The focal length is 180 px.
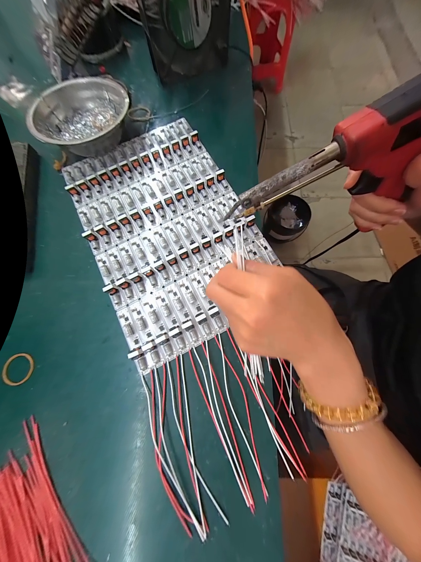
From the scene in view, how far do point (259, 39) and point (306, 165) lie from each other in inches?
83.40

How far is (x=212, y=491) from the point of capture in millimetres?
162

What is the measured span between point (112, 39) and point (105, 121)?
20.6 centimetres

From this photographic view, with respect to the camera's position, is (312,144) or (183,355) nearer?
(183,355)

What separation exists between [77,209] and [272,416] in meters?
0.33

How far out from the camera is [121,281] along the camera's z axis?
0.20 m

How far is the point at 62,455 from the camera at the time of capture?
0.557 feet

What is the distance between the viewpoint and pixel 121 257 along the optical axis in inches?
8.63

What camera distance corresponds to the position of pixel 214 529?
0.15 meters

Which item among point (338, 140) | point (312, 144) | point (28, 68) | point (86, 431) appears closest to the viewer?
point (338, 140)

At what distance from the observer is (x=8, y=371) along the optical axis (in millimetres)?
188

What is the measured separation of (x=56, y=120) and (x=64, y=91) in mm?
40

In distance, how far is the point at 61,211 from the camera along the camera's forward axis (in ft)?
0.79

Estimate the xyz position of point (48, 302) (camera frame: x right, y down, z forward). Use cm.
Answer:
(-18.5, 2.5, 20.6)

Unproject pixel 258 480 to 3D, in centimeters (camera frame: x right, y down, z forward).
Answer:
(4.4, 18.1, 16.4)

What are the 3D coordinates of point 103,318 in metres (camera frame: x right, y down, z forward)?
(-0.121, 0.042, 0.203)

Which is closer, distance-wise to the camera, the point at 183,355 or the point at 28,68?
the point at 183,355

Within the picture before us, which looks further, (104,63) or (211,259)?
(104,63)

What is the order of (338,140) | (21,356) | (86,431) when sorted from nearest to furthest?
(338,140)
(86,431)
(21,356)

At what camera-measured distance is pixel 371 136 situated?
0.13 metres

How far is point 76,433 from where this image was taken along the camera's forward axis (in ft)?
0.57

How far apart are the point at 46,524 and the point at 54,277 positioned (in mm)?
225

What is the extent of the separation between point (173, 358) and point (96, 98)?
1.260 feet
